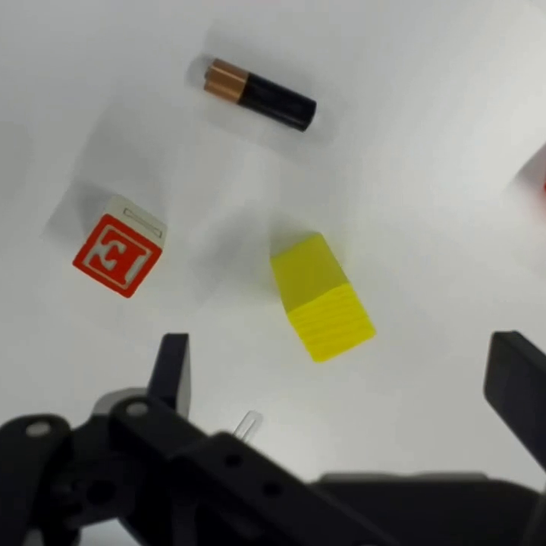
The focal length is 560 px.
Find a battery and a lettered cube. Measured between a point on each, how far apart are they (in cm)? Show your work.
Battery: pixel (265, 95), depth ≈ 22.6 cm
Lettered cube: pixel (118, 254), depth ≈ 23.2 cm
Difference in the image plane ≈ 8.9 cm
Depth difference = 23.2 - 22.6 = 0.6 cm
Straight-line distance = sqrt(difference in the image plane^2 + depth difference^2) = sqrt(8.9^2 + 0.6^2) = 8.9 cm
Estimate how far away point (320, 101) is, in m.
0.239
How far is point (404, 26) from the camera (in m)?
0.229
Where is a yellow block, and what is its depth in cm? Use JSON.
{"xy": [324, 303], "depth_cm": 21.2}
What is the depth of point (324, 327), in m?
0.215
